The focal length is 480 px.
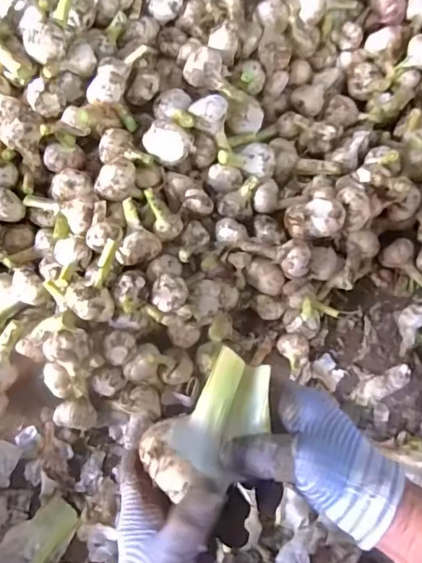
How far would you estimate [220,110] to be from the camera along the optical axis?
2.198 ft

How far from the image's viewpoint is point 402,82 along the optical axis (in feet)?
2.61

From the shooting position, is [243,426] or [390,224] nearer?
[243,426]

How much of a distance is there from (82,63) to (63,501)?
593mm

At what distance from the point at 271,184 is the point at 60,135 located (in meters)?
0.31

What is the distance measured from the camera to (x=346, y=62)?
2.728 feet

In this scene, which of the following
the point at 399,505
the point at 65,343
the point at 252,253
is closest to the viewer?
the point at 399,505

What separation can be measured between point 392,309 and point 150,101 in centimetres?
47.8

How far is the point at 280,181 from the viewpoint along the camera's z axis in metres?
0.73

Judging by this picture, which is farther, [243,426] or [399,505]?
[243,426]

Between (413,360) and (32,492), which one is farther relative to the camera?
(413,360)

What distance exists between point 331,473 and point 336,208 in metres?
0.40

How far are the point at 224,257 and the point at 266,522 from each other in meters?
0.34

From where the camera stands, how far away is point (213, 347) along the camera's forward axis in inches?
26.03

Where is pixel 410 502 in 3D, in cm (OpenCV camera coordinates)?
(12.3, 13.6, 30.4)

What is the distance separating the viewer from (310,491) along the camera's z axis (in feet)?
1.00

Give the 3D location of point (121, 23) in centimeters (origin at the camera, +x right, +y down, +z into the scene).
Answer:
(-13.3, -38.4, 70.4)

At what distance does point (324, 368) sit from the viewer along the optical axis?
69.7cm

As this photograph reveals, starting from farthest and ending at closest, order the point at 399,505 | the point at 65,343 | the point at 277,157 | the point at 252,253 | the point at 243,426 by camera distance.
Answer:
the point at 277,157
the point at 252,253
the point at 65,343
the point at 243,426
the point at 399,505

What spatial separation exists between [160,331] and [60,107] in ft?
1.13

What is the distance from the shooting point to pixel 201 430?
337mm

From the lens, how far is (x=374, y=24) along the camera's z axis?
82.7cm

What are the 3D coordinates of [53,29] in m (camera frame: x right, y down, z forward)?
(-0.212, -0.339, 0.633)
